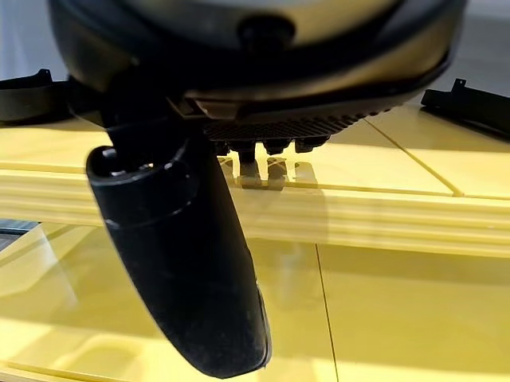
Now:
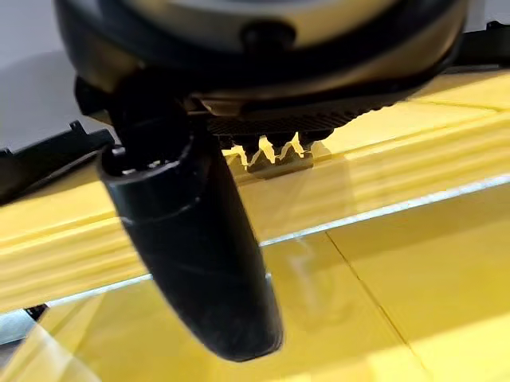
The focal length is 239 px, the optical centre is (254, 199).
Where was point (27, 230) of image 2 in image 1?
[22, 169]
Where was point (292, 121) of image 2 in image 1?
on the gripper
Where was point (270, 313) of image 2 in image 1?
on the gripper
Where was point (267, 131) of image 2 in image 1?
on the gripper
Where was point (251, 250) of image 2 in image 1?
on the gripper
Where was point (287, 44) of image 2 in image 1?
on the gripper
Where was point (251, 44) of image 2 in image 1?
on the gripper
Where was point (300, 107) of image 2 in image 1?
on the gripper
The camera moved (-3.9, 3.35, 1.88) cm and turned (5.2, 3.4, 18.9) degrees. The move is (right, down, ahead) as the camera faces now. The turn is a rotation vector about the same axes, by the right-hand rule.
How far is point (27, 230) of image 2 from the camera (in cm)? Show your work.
In image 1: (22, 169)
Lens distortion: small
Without the rotation = (22, 169) rotated by (-5.2, -3.4, -18.9) degrees = (-2, 274)
Shift in y = 274 - 230 = 44 px
Pixels from centre = 274 - 199 = 75 px
Depth = (focal length * move down - pixels from centre * move ahead) / shift = (239 * 3.35 - 75 * 1.88) / 44 = (800.65 - 141) / 44 = 659.65 / 44 = 15.0 cm
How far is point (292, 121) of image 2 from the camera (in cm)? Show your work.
In image 1: it moves with the camera, so can't triangulate
Depth by eye ~ 6.7 cm
